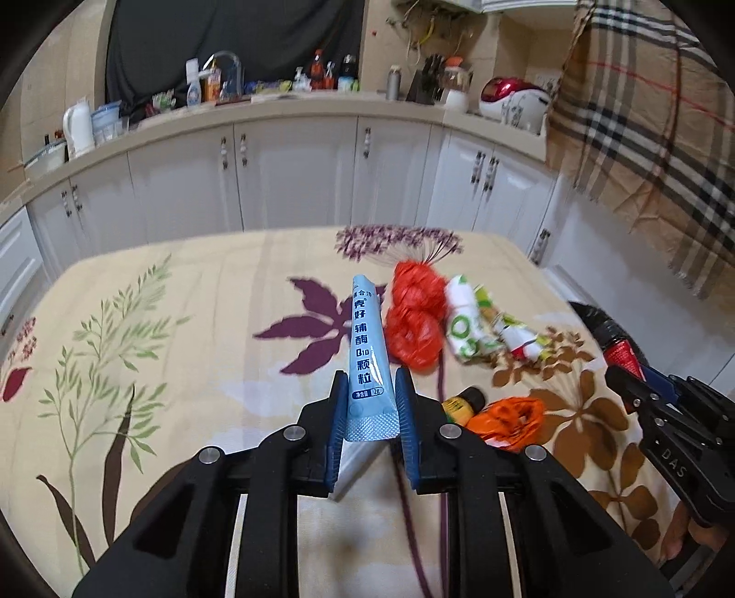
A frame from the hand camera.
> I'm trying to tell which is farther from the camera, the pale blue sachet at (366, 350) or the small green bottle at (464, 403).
the small green bottle
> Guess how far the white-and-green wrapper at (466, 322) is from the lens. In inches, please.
about 8.5 inches
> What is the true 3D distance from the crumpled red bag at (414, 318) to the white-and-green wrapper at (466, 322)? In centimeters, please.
about 4.3 centimeters
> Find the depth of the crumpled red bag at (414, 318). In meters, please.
about 0.214 meters
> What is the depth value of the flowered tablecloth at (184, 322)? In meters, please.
about 0.218 meters
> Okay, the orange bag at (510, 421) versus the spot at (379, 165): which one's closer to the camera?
the orange bag at (510, 421)
